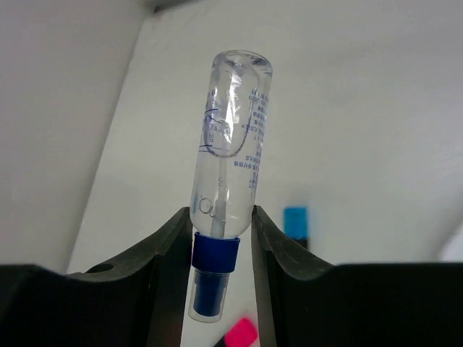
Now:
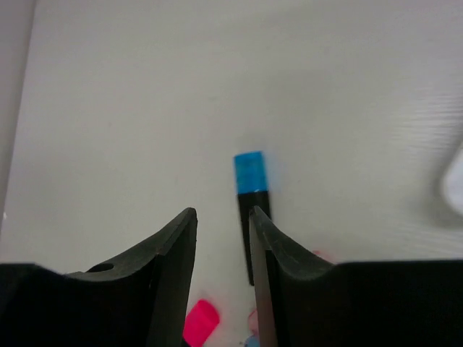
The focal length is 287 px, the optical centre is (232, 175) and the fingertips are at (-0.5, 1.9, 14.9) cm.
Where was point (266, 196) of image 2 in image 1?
[306, 240]
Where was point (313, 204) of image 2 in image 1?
[342, 253]
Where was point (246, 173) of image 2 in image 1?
[293, 223]
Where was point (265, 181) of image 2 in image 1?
[306, 230]
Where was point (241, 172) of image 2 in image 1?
[289, 222]
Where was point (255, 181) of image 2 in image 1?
[299, 230]
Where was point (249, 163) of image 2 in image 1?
[296, 216]
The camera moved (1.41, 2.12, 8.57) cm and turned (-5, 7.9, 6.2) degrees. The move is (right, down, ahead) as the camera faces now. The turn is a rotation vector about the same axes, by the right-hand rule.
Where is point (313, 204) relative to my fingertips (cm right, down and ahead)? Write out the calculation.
Same point in image 1: (342, 253)
Lens distortion: small, but the point shifts too little to triangulate reliably
Estimated depth ≈ 21.6 cm
Right of the camera = (x − centre x) × depth / focal length = (313 − 232) × 21.6 / 287 = 6.1 cm
Down from the camera = (y − centre y) × depth / focal length = (204 − 175) × 21.6 / 287 = 2.2 cm
From the fingertips = (right, down, depth) − fingertips = (6.1, 2.2, 21.6) − (-0.5, 1.9, 14.9) = (6.6, 0.3, 6.7) cm
Would the fingertips close on that exact spot? no
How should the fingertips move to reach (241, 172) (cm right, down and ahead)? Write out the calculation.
Same point in image 1: (289, 222)
Lens distortion: small
Without the rotation = (289, 222) rotated by (5, -7.9, -6.2) degrees = (252, 192)
Shift in y = 192 − 172 = 20 px
Pixels from centre = 192 − 175 = 17 px
Depth = (focal length × move down − pixels from centre × move ahead) / shift = (287 × 2.12 − 17 × 8.57) / 20 = (608.44 − 145.69) / 20 = 462.75 / 20 = 23.1 cm
Right of the camera = (x − centre x) × depth / focal length = (241 − 232) × 23.1 / 287 = 0.7 cm
Down from the camera = (y − centre y) × depth / focal length = (172 − 175) × 23.1 / 287 = -0.2 cm
From the fingertips = (right, down, depth) − fingertips = (0.7, -0.2, 23.1) − (-0.5, 1.9, 14.9) = (1.2, -2.1, 8.2) cm
Would the fingertips close on that exact spot? no
